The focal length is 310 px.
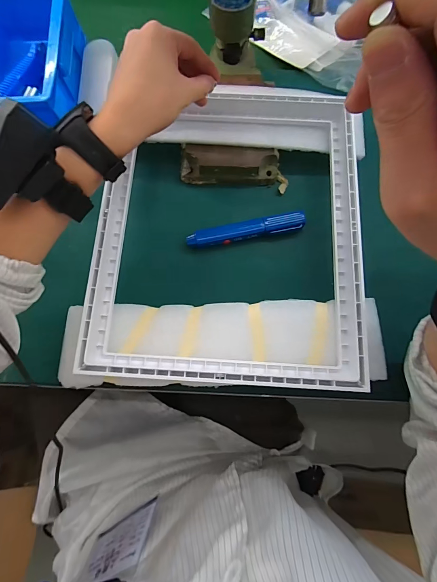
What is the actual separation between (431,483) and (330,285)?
18.5 cm

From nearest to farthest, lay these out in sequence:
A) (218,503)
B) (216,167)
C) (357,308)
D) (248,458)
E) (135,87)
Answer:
(135,87)
(357,308)
(218,503)
(216,167)
(248,458)

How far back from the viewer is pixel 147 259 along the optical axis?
14.75 inches

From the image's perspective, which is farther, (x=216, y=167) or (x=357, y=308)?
(x=216, y=167)

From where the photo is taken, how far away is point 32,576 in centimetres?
54.2

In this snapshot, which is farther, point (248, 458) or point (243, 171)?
point (248, 458)

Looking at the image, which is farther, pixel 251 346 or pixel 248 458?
pixel 248 458

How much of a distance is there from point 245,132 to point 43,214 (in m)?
0.249

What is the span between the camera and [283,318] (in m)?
0.329

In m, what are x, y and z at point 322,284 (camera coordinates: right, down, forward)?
(0.114, -0.008, 0.342)

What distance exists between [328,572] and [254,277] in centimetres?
24.9

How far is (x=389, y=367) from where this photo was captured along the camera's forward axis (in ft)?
1.047

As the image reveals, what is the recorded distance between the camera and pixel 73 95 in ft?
1.280

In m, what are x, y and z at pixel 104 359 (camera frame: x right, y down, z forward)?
(-0.113, 0.066, 0.318)

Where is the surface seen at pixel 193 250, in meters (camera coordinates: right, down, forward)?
(-0.031, -0.053, 0.387)

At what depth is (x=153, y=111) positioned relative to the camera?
0.855 ft

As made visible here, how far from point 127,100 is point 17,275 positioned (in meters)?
0.170

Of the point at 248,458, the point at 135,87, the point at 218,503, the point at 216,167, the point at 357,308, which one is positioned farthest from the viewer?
the point at 248,458

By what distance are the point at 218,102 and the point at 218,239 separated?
16.3 centimetres

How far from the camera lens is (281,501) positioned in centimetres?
30.2

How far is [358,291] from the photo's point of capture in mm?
310

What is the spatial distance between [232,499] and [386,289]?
0.862ft

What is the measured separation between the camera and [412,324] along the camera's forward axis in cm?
29.8
